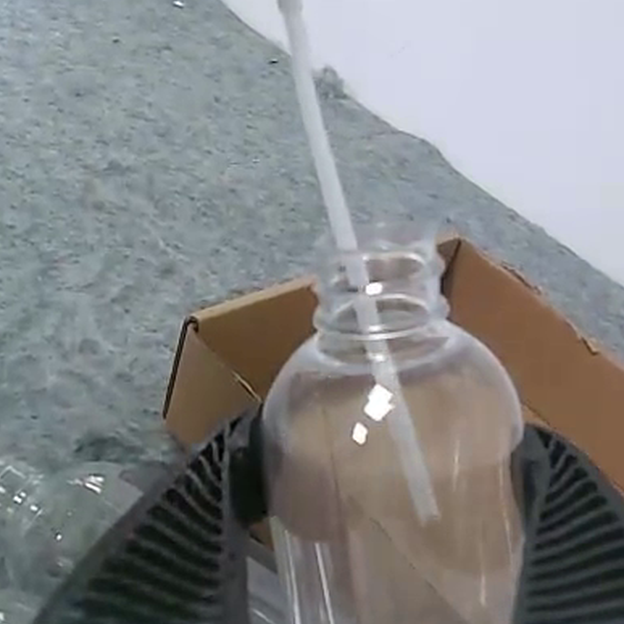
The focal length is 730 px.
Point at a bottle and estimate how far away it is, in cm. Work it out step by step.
Position in the image: (397, 587)
Edge pixels: (265, 451), (515, 447)
Apparent size = √((515 − 265)² + (451 − 447)²) = 250 px
Real size ≈ 4.1 cm
Distance from the camera = focal length × real size ÷ apparent size = 730 × 4.1 ÷ 250 = 12.0 cm
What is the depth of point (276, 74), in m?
0.543
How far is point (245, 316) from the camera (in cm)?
27.1
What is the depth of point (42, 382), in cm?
26.6
